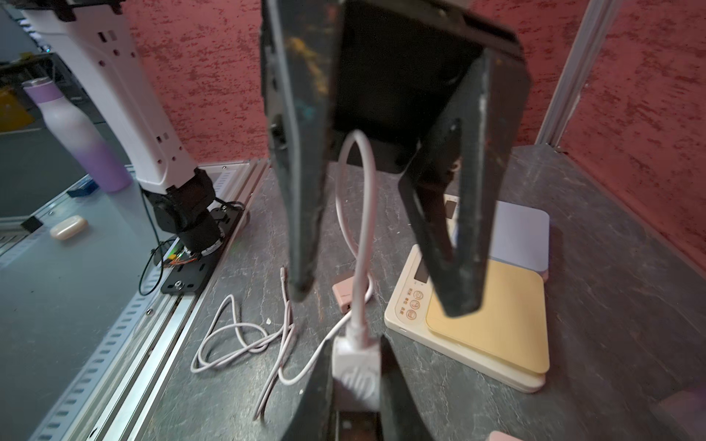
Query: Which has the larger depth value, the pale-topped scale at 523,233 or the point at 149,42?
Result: point at 149,42
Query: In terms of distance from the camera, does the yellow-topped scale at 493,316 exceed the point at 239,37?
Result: no
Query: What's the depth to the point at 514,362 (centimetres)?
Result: 25.5
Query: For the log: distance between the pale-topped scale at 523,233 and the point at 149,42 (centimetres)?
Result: 82.1
